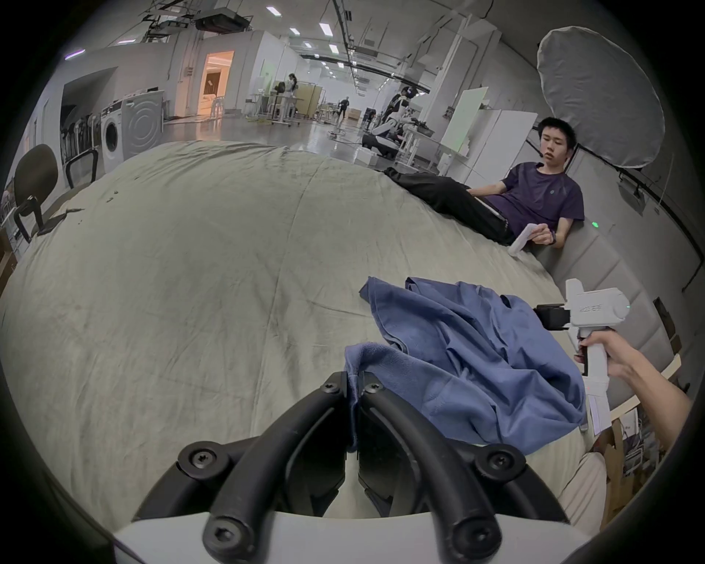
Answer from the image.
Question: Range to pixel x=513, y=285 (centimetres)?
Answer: 48.7 centimetres

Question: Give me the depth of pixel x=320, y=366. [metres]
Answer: 0.203 metres

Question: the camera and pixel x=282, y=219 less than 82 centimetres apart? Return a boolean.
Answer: True

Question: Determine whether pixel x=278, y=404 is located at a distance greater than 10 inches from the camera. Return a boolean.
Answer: False

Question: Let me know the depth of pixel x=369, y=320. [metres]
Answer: 0.264 metres

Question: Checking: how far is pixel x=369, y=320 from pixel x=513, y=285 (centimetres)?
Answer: 49.7 centimetres

